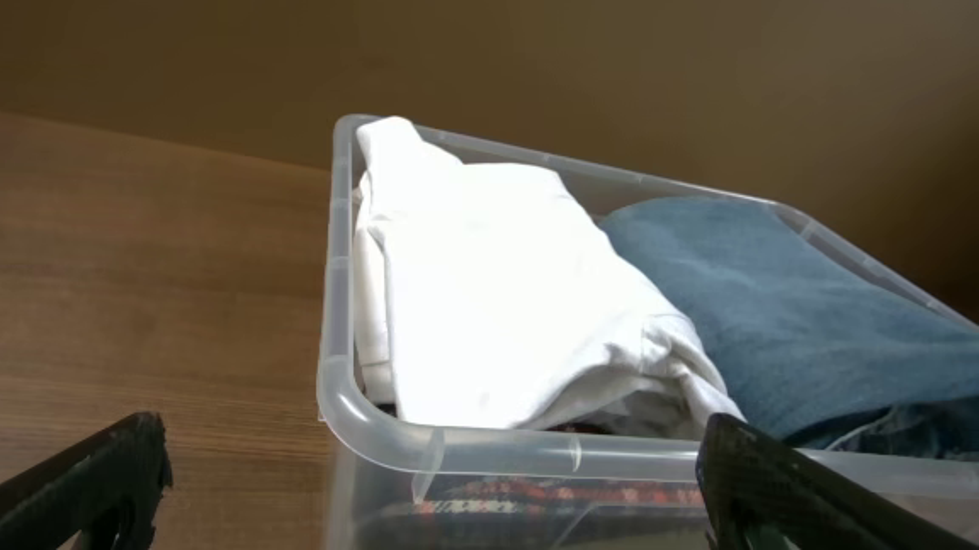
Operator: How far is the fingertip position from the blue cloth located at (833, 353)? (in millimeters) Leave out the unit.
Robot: 250
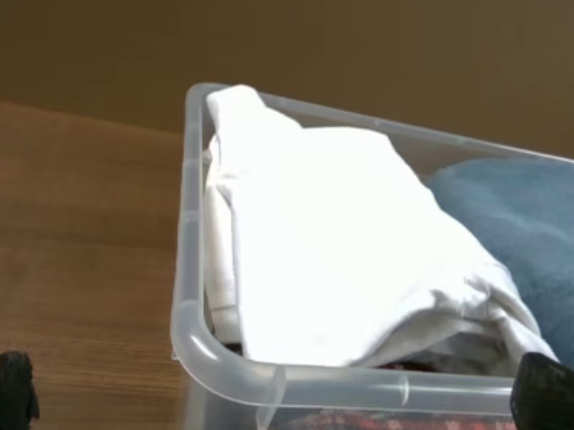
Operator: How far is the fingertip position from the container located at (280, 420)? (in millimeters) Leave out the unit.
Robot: 84
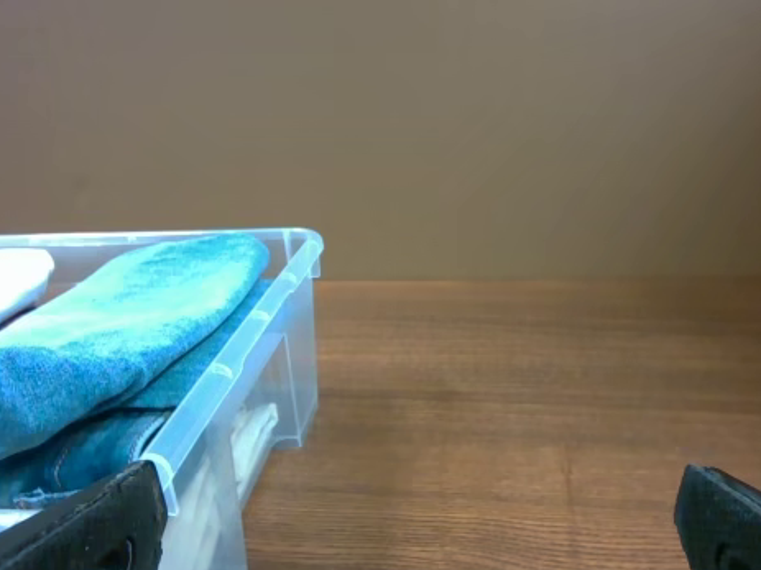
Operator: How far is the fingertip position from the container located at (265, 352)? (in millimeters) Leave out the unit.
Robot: 200
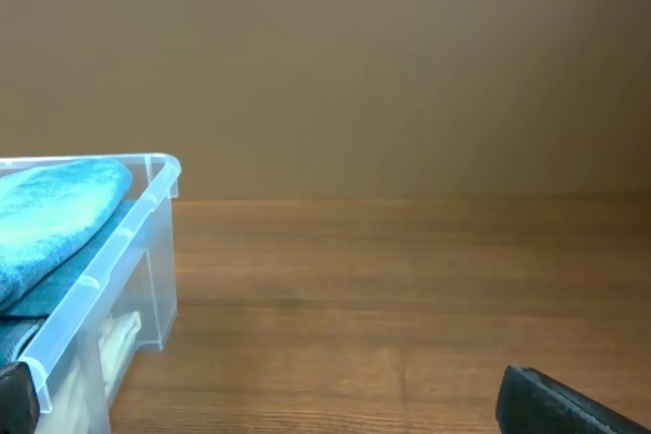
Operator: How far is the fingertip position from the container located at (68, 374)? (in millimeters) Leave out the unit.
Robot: 162
